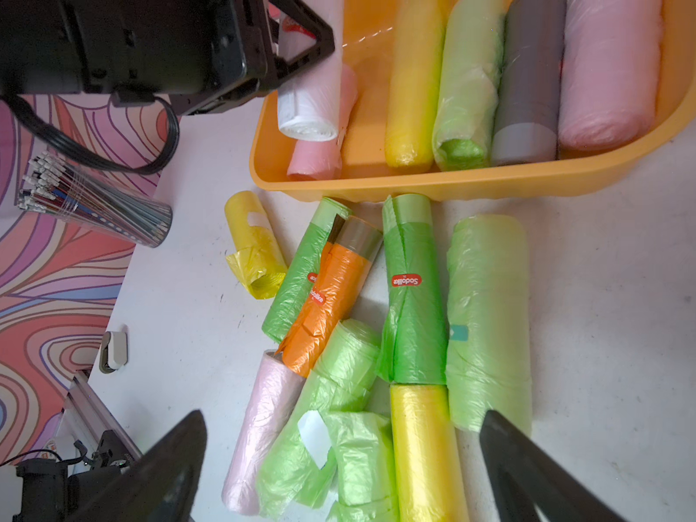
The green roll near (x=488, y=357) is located 13.4 centimeters from the end effector's fingertips.
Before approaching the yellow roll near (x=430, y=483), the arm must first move 5.9 centimeters right and 12.5 centimeters down.
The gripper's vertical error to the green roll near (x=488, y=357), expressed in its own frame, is 4.9 centimeters down.
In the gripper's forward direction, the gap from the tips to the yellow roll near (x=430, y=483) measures 5.2 centimeters.
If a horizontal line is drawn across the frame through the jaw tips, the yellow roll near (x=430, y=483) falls below it.
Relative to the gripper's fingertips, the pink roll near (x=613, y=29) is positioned 18.2 centimeters right, 13.0 centimeters up and 18.1 centimeters forward.
